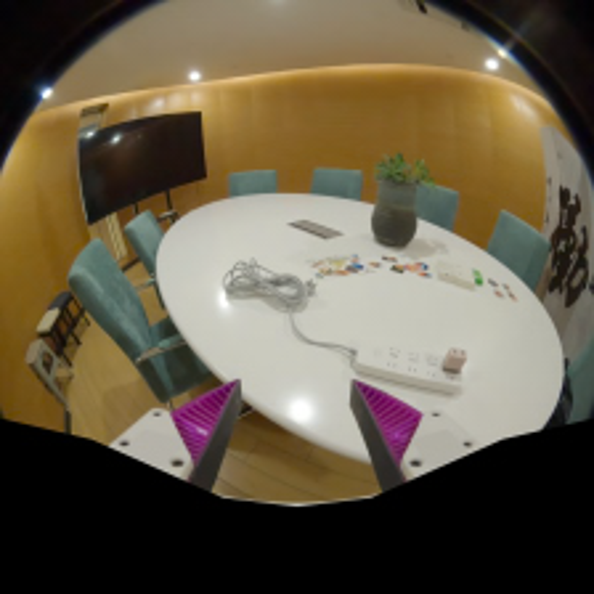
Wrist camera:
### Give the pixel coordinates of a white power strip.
x=404, y=361

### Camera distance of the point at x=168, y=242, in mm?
Estimated at 1103 millimeters.

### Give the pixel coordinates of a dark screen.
x=133, y=160

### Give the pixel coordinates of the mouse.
There isn't a mouse in this view.

